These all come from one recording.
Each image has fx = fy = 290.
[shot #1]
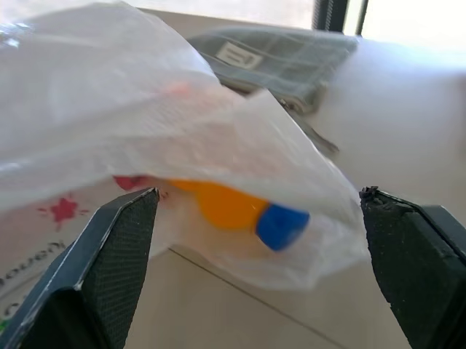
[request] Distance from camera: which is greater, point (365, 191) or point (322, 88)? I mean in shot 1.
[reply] point (322, 88)
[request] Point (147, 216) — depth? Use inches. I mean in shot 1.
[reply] approximately 3.6 inches
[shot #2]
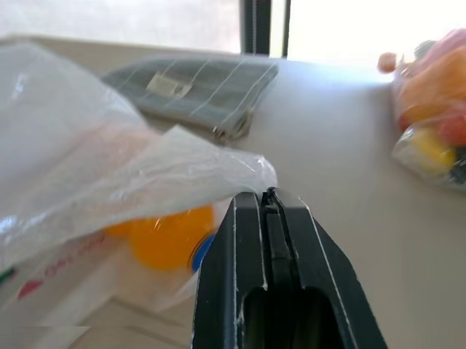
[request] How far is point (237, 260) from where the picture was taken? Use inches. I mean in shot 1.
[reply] approximately 6.4 inches
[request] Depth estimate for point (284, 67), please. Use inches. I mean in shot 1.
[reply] approximately 11.7 inches
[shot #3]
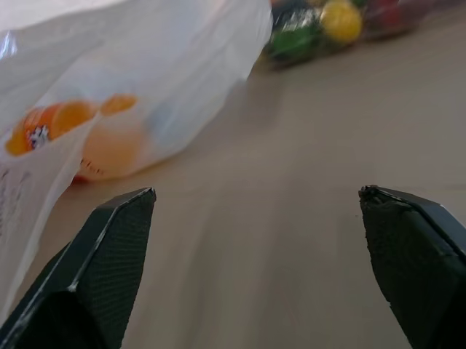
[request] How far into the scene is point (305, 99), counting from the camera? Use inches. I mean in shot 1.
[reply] approximately 9.9 inches
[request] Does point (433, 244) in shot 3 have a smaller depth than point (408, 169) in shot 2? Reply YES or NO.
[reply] YES
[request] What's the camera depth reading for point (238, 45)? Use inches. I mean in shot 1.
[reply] approximately 13.1 inches
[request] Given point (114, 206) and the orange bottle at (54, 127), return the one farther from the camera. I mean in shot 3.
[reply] the orange bottle at (54, 127)
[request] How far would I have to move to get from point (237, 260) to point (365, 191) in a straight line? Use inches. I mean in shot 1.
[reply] approximately 3.4 inches
